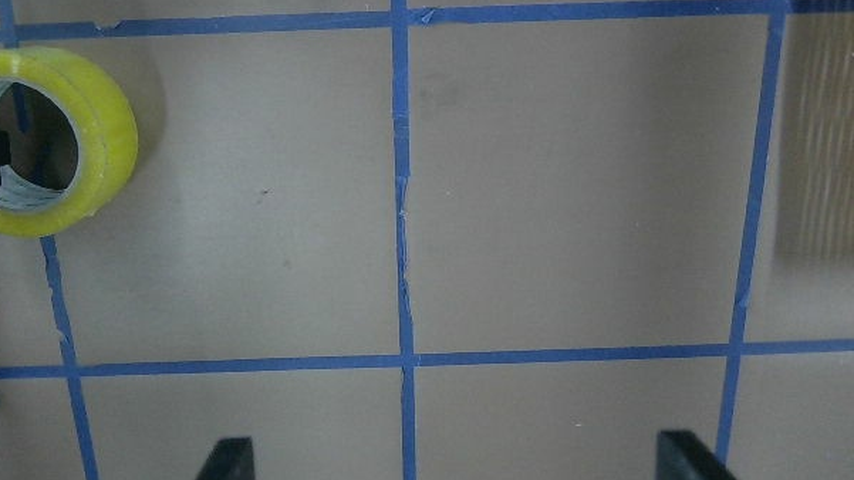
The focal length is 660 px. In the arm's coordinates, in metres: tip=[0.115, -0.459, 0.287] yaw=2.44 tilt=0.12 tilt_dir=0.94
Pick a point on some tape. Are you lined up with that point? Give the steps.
Tape: at (24, 209)
Going straight down, the gripper lands at: (419, 203)
Error right in the picture ≈ -0.245 m
Error up in the picture ≈ 0.011 m
Picture right, in the arm's axes = (cos(yaw), sin(yaw)) = (cos(2.44), sin(2.44)) = (-0.764, 0.645)
Picture up, in the arm's axes = (-sin(yaw), cos(yaw)) = (-0.645, -0.764)
Move = error right · picture right + error up · picture up = -0.245 · (-0.764, 0.645) + 0.011 · (-0.645, -0.764) = (0.180, -0.166) m
New position = tip + move = (0.115, -0.459) + (0.180, -0.166) = (0.295, -0.625) m
Length of the move = √(0.180² + (-0.166)²) = 0.245 m
Lined up (within 0.02 m)? 0.245 ≥ 0.02, so no
